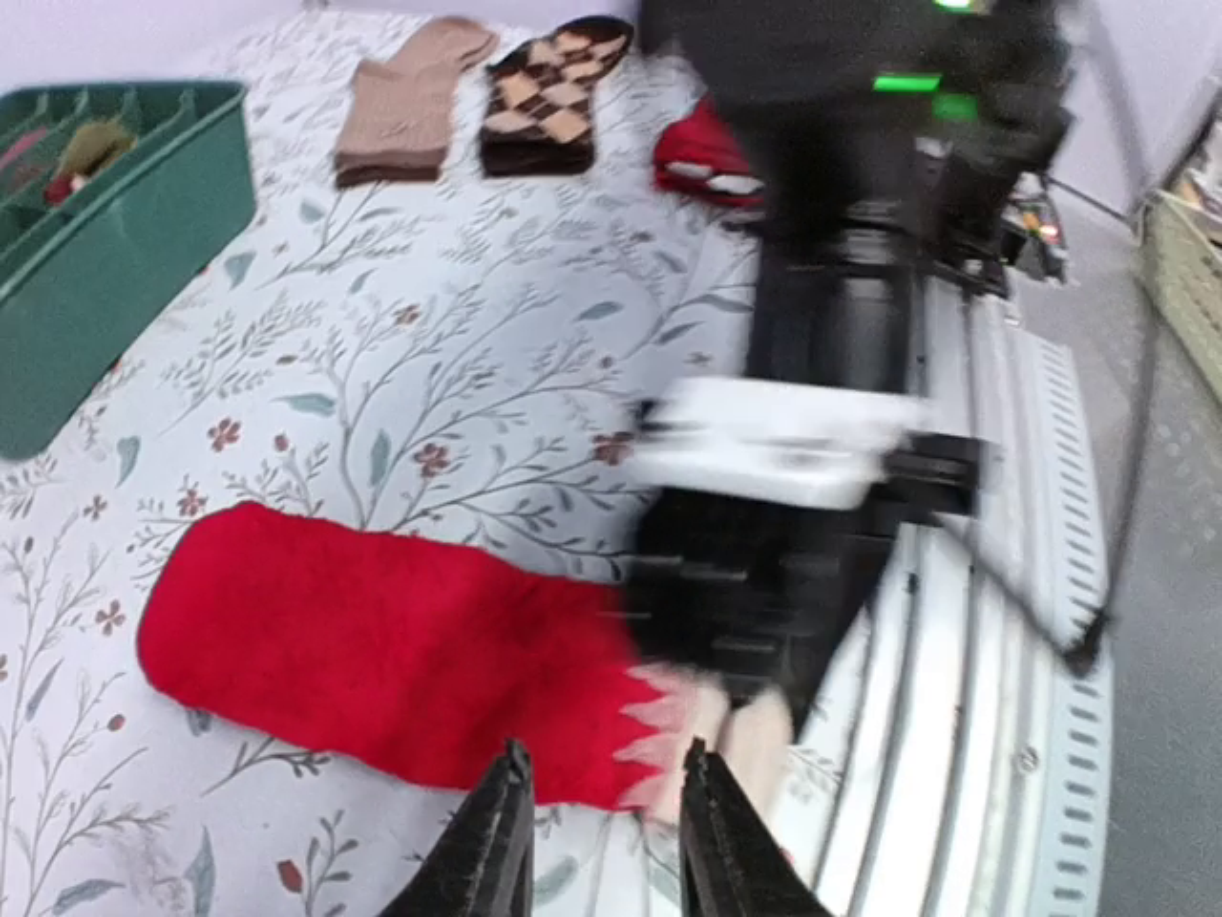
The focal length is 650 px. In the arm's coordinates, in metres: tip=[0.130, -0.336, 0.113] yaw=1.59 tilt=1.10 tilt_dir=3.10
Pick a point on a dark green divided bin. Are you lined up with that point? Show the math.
Dark green divided bin: at (90, 266)
Going straight down, the gripper lands at: (563, 827)
Gap right in the picture ≈ -0.229 m
Gap up in the picture ≈ 0.184 m
Picture right, in the arm's axes = (cos(yaw), sin(yaw)) = (cos(1.59), sin(1.59)) = (-0.019, 1.000)
Picture up, in the arm's axes = (-sin(yaw), cos(yaw)) = (-1.000, -0.019)
Move = gap right × picture right + gap up × picture up = -0.229 × (-0.019, 1.000) + 0.184 × (-1.000, -0.019) = (-0.180, -0.232) m
Target = tip + move = (0.130, -0.336) + (-0.180, -0.232) = (-0.050, -0.568) m
Distance to move = √((-0.180)² + (-0.232)²) = 0.294 m
Lined up (within 0.02 m)? 0.294 ≥ 0.02, so no
